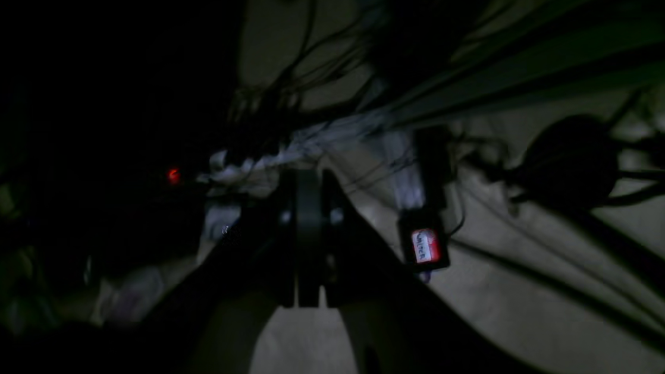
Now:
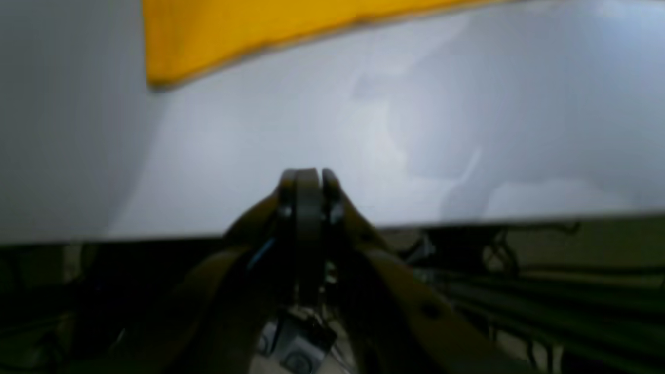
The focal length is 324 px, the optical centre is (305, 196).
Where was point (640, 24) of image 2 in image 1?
out of view
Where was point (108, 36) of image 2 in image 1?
out of view
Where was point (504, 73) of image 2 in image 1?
out of view
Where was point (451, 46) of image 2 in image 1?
out of view
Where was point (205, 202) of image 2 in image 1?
out of view
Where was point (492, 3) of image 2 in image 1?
out of view
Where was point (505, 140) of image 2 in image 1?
out of view
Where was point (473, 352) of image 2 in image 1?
on the gripper
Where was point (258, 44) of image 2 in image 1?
out of view
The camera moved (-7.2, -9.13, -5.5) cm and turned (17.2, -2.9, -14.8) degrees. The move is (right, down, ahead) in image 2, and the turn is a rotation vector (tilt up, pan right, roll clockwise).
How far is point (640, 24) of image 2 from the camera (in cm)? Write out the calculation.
In image 1: out of view, so can't triangulate
Depth: about 16.2 cm
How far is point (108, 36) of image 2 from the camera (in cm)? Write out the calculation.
In image 1: out of view, so can't triangulate
Depth: about 20.8 cm
